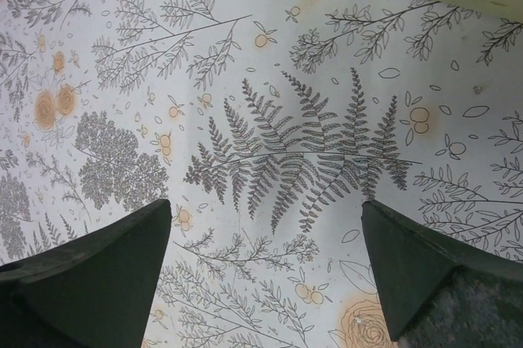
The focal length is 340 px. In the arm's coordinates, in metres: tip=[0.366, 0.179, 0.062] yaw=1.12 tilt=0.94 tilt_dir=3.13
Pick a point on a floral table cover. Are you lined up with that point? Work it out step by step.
Floral table cover: at (268, 100)
Going straight down, the gripper lands at: (316, 189)
Error right in the picture ≈ -0.033 m
Error up in the picture ≈ 0.055 m
Picture right, in the arm's axes = (cos(yaw), sin(yaw)) = (cos(1.12), sin(1.12)) = (0.436, 0.900)
Picture up, in the arm's axes = (-sin(yaw), cos(yaw)) = (-0.900, 0.436)
Move = error right · picture right + error up · picture up = -0.033 · (0.436, 0.900) + 0.055 · (-0.900, 0.436) = (-0.064, -0.006) m
Goal = tip + move = (0.366, 0.179) + (-0.064, -0.006) = (0.302, 0.173) m
Length of the move = √((-0.064)² + (-0.006)²) = 0.064 m
Lined up (within 0.02 m)? 0.064 ≥ 0.02, so no
